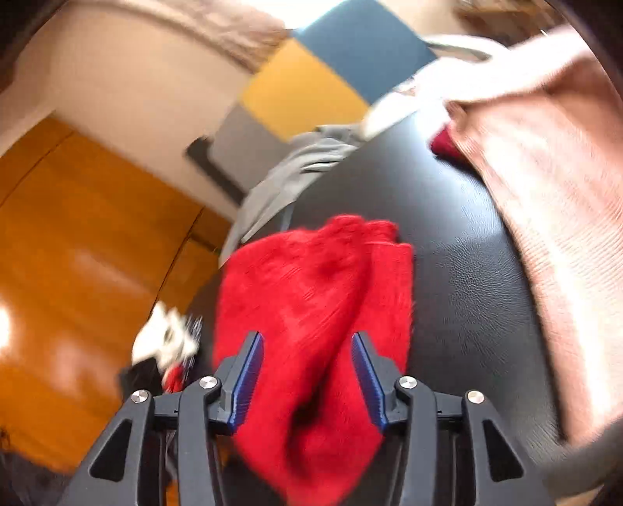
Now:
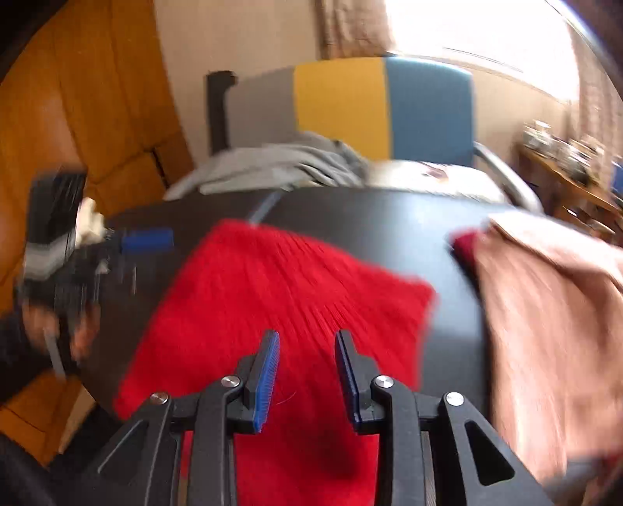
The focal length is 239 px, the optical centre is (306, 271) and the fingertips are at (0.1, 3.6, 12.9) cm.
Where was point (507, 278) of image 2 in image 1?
[497, 146]
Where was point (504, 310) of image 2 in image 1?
[508, 185]
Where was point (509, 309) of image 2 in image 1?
[514, 179]
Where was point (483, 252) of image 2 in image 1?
[460, 137]
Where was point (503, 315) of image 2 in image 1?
[510, 191]
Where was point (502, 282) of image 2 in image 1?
[493, 154]
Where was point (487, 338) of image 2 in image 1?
[506, 228]
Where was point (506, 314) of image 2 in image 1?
[513, 187]
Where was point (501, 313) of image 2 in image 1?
[507, 190]
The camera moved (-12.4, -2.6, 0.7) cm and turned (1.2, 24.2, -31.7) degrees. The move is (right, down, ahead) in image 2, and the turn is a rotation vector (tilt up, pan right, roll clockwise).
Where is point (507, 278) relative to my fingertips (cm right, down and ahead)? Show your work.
Match in image 1: (497, 146)
Lens distortion: too large to triangulate
Depth by eye ≈ 21.6 cm
Right of the camera ≈ 24.6 cm
Down from the camera ≈ 0.9 cm
From the fingertips = (right, down, depth) − fingertips = (24.6, 0.9, 21.6) − (0.1, 3.6, 12.9) = (24.5, -2.7, 8.7) cm
Between the fingers? no
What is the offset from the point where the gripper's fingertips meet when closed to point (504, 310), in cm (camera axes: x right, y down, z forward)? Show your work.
Match in image 1: (508, 185)
Lens distortion: too large to triangulate
Depth by eye ≈ 19.1 cm
Right of the camera ≈ 21.4 cm
Down from the camera ≈ 4.3 cm
From the fingertips = (right, down, depth) − fingertips = (21.4, 4.3, 19.1) − (0.1, 3.6, 12.9) = (21.3, 0.7, 6.2) cm
Between the fingers? no
